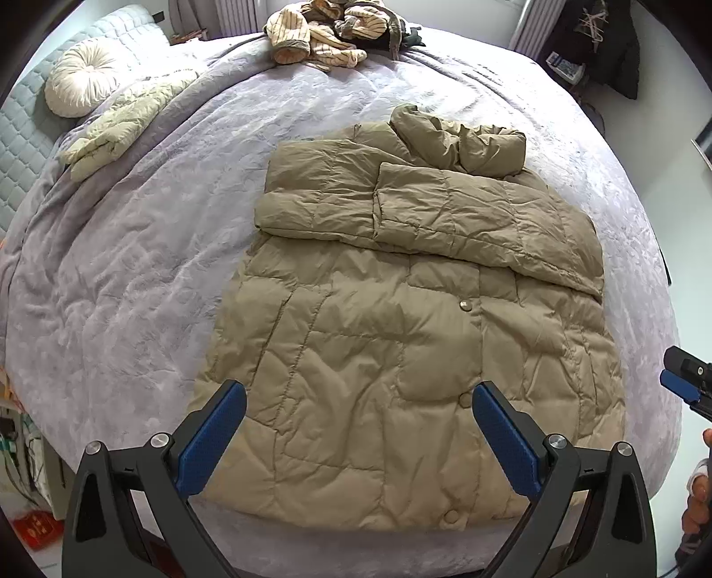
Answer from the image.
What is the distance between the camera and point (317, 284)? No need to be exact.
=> 30 centimetres.
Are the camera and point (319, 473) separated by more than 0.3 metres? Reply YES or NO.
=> NO.
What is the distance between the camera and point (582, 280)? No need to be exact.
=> 30 centimetres.
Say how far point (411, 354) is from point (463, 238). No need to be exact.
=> 15 centimetres.
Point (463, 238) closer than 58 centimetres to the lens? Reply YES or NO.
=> YES.
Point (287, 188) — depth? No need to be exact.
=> 33 centimetres.
